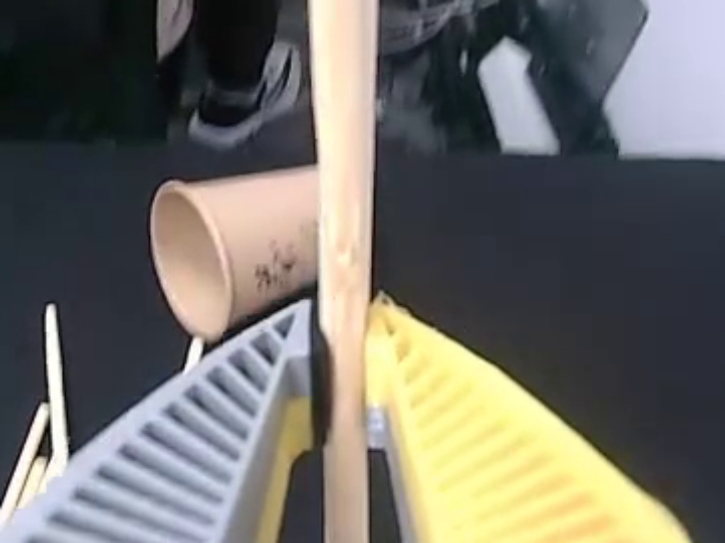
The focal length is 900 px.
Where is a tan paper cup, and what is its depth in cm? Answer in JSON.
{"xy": [231, 240], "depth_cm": 40.5}
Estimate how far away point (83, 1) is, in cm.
62.9
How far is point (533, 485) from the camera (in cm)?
9.4
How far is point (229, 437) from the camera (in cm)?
10.1
